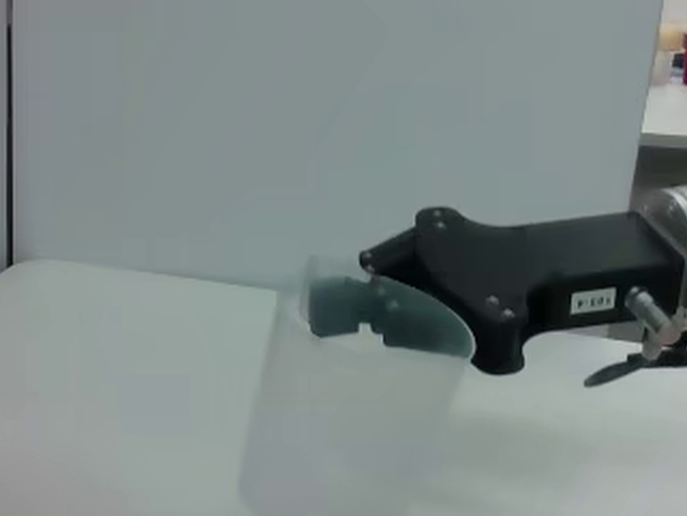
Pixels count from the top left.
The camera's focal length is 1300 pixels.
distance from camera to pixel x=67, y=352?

It's roughly 72.6 centimeters from the lens.

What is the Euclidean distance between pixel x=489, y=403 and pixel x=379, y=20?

About 24.4 centimeters.

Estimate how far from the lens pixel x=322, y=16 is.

Its depth is about 79.6 centimeters.

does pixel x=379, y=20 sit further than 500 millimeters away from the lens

Yes.

